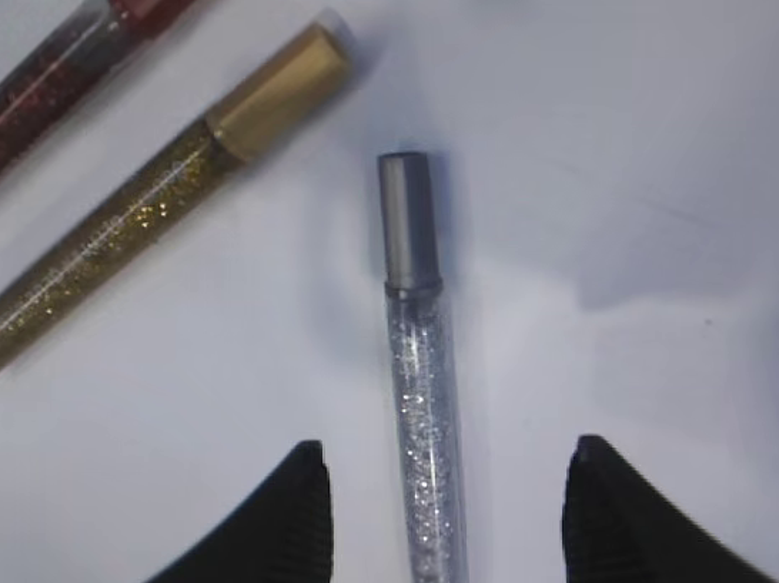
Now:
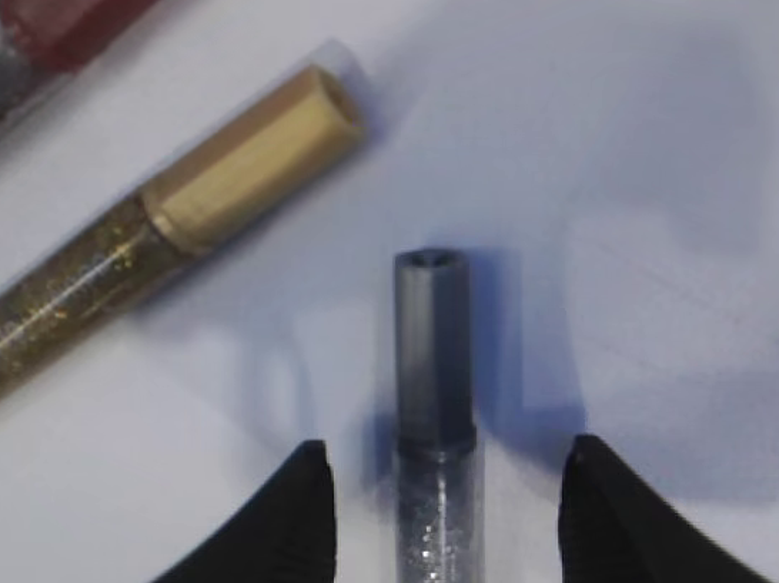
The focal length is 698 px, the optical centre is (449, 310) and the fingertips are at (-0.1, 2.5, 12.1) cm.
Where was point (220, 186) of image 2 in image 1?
[260, 107]
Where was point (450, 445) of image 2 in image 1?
[425, 286]
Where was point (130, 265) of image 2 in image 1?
[198, 170]
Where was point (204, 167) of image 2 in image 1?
[248, 94]
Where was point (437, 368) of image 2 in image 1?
[411, 229]
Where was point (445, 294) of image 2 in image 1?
[413, 174]
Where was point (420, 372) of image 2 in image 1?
[400, 234]
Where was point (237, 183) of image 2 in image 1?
[271, 104]
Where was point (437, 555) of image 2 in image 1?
[422, 372]
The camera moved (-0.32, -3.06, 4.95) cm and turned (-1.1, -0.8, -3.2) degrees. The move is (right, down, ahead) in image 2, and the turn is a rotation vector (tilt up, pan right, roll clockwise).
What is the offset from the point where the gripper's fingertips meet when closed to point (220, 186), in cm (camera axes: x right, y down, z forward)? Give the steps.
In image 1: (260, 107)
Lens distortion: small
With the camera's turn undone = (260, 107) rotated by (1.1, 0.8, 3.2) degrees = (281, 83)
Shift in y = 83 − 186 = -103 px
Pixels from centre = 83 − 310 = -227 px
Depth = (focal length × move down − pixels from centre × move ahead) ÷ shift = (698 × (-3.06) − (-227) × 4.95) ÷ (-103) = (-2135.88 − (-1123.65)) ÷ (-103) = -1012.23 ÷ (-103) = 9.8 cm
Right of the camera = (x − centre x) × depth ÷ focal length = (220 − 449) × 9.8 ÷ 698 = -3.2 cm
Down from the camera = (y − centre y) × depth ÷ focal length = (186 − 310) × 9.8 ÷ 698 = -1.7 cm
From the fingertips = (right, down, depth) − fingertips = (-3.2, -1.7, 9.8) − (-0.1, 2.5, 12.1) = (-3.1, -4.2, -2.3) cm
Between the fingers? no
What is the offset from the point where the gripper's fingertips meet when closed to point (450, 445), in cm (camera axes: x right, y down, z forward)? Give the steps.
In image 1: (425, 286)
Lens distortion: small
With the camera's turn undone = (425, 286) rotated by (1.1, 0.8, 3.2) degrees = (436, 272)
Shift in y = 272 − 445 = -173 px
Pixels from centre = 272 − 310 = -38 px
Depth = (focal length × move down − pixels from centre × move ahead) ÷ shift = (698 × (-3.06) − (-38) × 4.95) ÷ (-173) = (-2135.88 − (-188.1)) ÷ (-173) = -1947.78 ÷ (-173) = 11.3 cm
Right of the camera = (x − centre x) × depth ÷ focal length = (450 − 449) × 11.3 ÷ 698 = 0.0 cm
Down from the camera = (y − centre y) × depth ÷ focal length = (445 − 310) × 11.3 ÷ 698 = 2.2 cm
From the fingertips = (right, down, depth) − fingertips = (0.0, 2.2, 11.3) − (-0.1, 2.5, 12.1) = (0.1, -0.3, -0.8) cm
Between the fingers? yes
